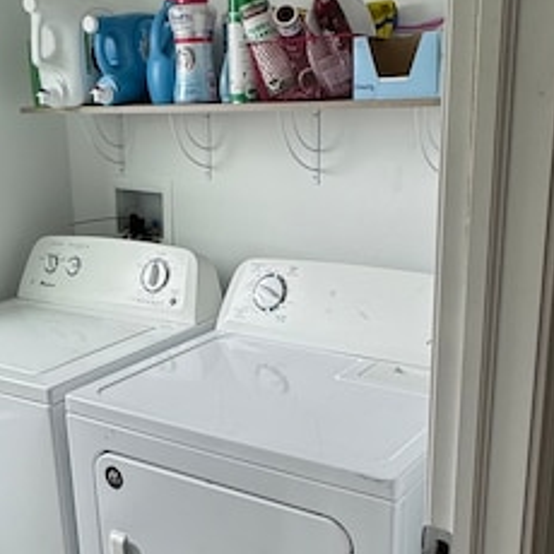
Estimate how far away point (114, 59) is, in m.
2.25
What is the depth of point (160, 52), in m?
2.17
